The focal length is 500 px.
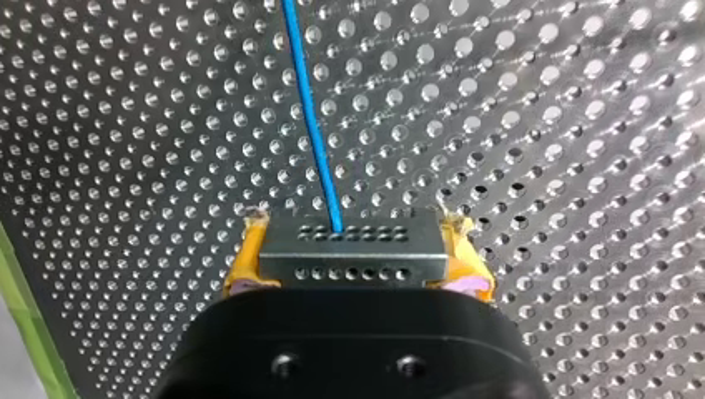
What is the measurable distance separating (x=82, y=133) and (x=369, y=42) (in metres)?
0.220

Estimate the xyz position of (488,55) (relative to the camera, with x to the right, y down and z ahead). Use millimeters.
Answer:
(69, -75, 251)

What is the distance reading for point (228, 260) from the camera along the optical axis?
362mm

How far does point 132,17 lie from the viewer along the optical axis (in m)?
0.303

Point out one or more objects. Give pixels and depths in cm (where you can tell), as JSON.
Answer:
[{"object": "blue cable", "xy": [311, 108]}, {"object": "connector", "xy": [350, 245], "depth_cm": 12.3}]

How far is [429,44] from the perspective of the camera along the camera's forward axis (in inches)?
10.12

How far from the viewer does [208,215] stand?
1.145 ft

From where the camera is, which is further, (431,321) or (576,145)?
(576,145)

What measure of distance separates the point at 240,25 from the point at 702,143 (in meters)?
0.246

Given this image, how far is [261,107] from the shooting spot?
301mm

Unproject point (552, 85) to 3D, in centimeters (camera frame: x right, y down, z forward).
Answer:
(10.0, -5.9, 24.8)

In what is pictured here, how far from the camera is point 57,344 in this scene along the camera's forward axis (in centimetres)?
47.2

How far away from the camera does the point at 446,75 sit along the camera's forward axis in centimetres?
26.1

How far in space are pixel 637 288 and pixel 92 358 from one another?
452 millimetres

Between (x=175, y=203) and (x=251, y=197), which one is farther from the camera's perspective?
(x=175, y=203)

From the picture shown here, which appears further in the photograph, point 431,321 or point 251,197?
point 251,197

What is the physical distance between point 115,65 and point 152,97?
0.096 feet

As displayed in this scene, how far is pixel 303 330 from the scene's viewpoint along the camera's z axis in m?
0.082
